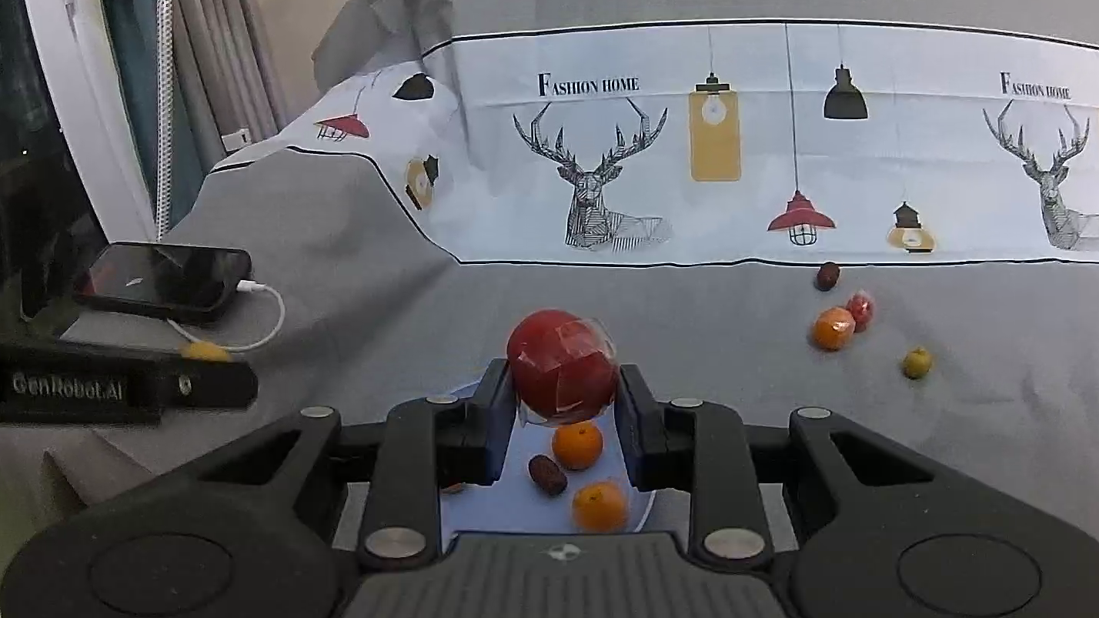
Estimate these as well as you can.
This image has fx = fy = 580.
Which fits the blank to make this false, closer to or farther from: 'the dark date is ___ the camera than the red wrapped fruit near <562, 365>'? closer to
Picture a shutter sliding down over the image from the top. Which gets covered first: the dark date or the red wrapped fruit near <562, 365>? the red wrapped fruit
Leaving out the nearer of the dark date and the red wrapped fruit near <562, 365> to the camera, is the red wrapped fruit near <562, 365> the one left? no
